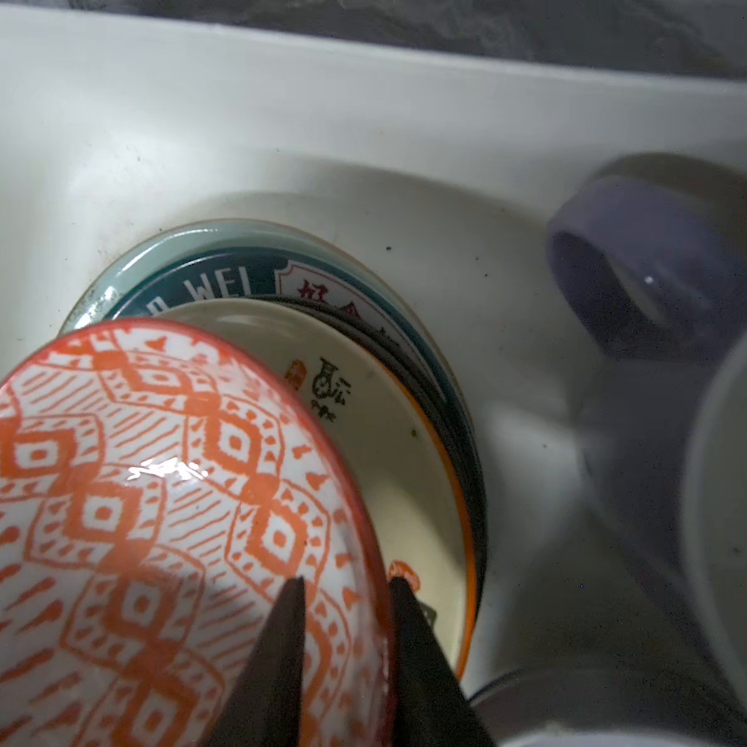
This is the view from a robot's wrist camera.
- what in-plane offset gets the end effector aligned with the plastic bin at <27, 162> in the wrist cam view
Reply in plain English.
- Move 5.6 inches left and 3.1 inches up.
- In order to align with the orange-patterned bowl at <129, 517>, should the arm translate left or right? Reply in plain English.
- Hmm, left.
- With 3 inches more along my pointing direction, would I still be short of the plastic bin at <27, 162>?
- yes
